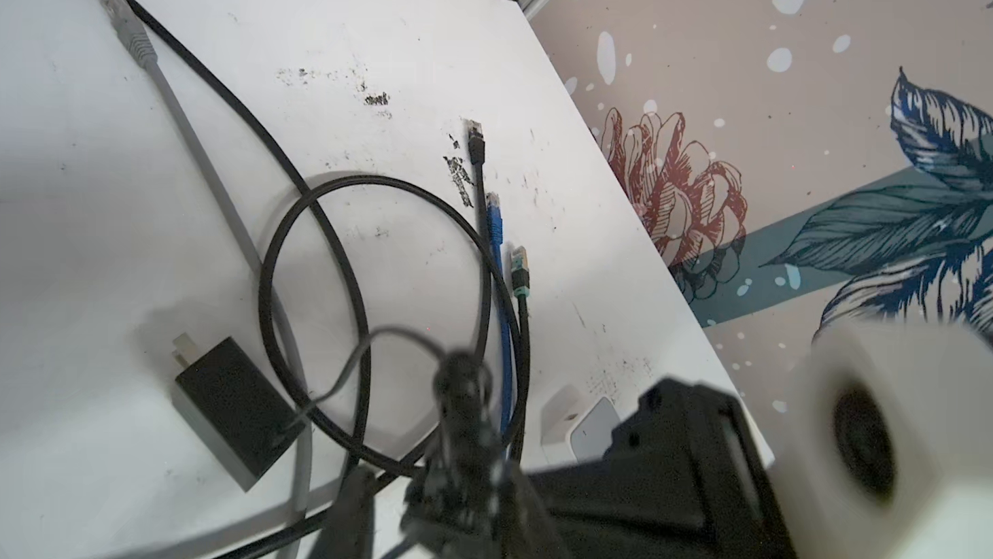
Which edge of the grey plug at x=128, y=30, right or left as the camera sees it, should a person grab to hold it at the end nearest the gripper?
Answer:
right
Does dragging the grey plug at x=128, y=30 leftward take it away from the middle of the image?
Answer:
yes
